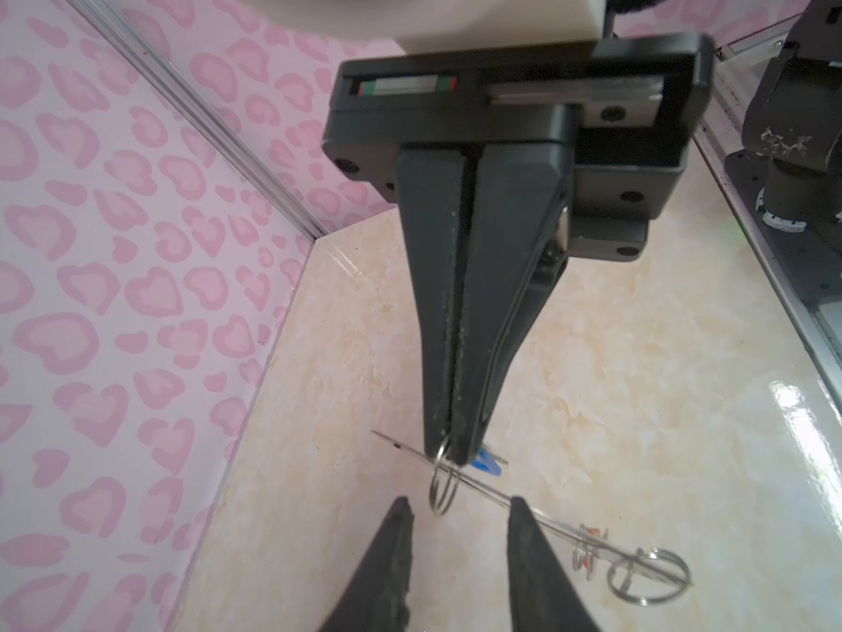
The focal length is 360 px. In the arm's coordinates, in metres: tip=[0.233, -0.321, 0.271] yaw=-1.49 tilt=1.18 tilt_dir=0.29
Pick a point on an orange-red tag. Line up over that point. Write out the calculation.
Orange-red tag: at (586, 562)
Going straight down, the gripper lands at: (604, 578)
Offset right in the image ≈ -0.012 m
Offset up in the image ≈ 0.011 m
Image right, in the arm's axes = (cos(yaw), sin(yaw)) = (cos(-1.49), sin(-1.49)) = (0.081, -0.997)
Image up, in the arm's axes = (-sin(yaw), cos(yaw)) = (0.997, 0.081)
Move = offset right × image right + offset up × image up = -0.012 × (0.081, -0.997) + 0.011 × (0.997, 0.081) = (0.010, 0.013) m
New position = tip + move = (0.233, -0.321) + (0.010, 0.013) = (0.243, -0.308) m
Length of the move = √(0.010² + 0.013²) = 0.016 m
Lined up to begin with (within 0.02 m)? 0.016 < 0.02, so yes
